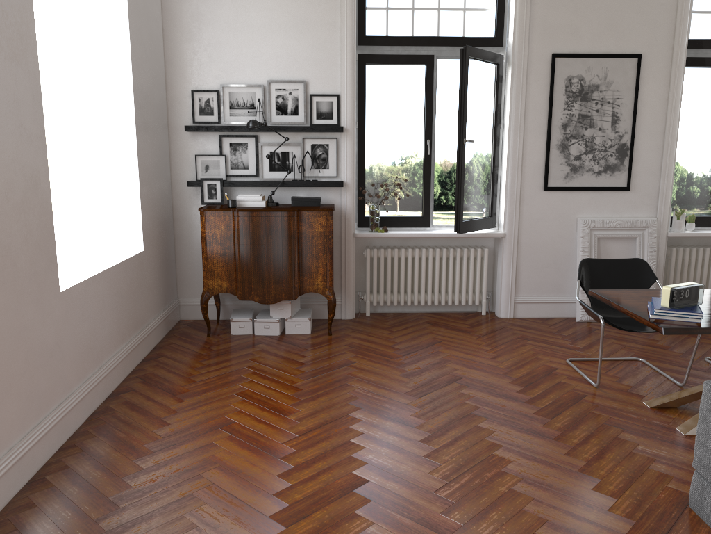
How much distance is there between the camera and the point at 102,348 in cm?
430

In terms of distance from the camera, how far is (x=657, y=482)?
10.6ft

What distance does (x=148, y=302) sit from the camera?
17.6ft

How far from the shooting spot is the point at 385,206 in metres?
6.53

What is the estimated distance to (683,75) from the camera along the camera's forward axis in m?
6.11

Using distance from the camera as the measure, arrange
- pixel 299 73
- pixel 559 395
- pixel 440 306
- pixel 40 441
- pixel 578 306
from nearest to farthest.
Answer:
pixel 40 441 → pixel 559 395 → pixel 299 73 → pixel 578 306 → pixel 440 306

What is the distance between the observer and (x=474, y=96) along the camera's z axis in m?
5.95

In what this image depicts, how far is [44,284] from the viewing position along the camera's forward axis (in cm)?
343

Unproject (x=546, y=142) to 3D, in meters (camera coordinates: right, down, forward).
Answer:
(1.91, -1.39, 6.18)

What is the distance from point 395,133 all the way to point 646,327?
3132 millimetres

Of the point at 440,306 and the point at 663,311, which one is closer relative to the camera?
the point at 663,311

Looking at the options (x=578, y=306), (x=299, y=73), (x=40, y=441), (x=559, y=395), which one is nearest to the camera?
(x=40, y=441)

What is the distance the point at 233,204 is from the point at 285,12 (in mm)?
1920

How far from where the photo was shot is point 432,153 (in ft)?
21.1

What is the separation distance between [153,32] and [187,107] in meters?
0.74

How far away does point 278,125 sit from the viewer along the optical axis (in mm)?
6054

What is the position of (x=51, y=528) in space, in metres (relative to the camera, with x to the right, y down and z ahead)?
(-1.39, 1.13, 2.81)

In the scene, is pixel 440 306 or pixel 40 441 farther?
pixel 440 306

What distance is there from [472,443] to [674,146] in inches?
168

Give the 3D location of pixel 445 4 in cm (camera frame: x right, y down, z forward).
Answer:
(90, -276, 616)

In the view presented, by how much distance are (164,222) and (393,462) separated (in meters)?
3.54

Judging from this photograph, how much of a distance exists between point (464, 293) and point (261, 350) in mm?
2359
